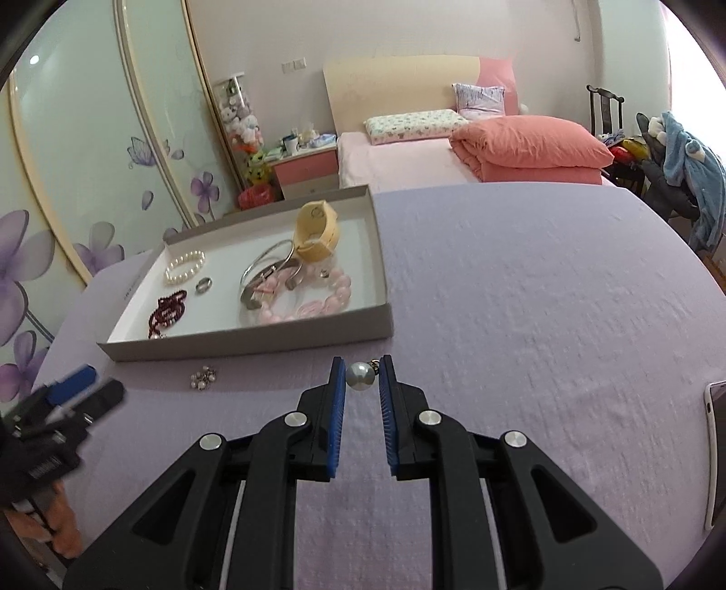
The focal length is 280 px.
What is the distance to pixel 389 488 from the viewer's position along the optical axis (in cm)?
12.8

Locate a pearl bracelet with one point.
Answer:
[185, 267]

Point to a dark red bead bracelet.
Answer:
(167, 313)

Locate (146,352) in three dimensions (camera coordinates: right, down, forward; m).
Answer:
(-0.210, 0.057, 0.209)

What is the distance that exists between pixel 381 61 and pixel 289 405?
2.184 meters

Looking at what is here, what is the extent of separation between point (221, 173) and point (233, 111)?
490 millimetres

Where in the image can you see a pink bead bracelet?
(315, 305)

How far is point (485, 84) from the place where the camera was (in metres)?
1.551

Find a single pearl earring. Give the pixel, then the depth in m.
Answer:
[360, 376], 0.122 m

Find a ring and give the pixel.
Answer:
(203,285)

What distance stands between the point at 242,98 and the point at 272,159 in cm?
55.1

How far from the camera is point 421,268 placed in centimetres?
25.2

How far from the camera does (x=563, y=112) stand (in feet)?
5.476

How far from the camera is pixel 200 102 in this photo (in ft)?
4.663

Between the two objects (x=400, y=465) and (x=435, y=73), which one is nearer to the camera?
(x=400, y=465)

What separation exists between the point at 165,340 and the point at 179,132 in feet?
5.767

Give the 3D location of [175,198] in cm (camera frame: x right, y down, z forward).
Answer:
(-105.6, -54.8, 126.1)

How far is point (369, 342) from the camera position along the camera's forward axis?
8.00 inches

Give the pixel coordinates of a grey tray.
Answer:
[254, 343]

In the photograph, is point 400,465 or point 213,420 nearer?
point 400,465

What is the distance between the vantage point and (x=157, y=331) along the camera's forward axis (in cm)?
24.6

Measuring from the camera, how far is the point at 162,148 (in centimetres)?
106.6

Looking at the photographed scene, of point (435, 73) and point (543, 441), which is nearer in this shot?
point (543, 441)
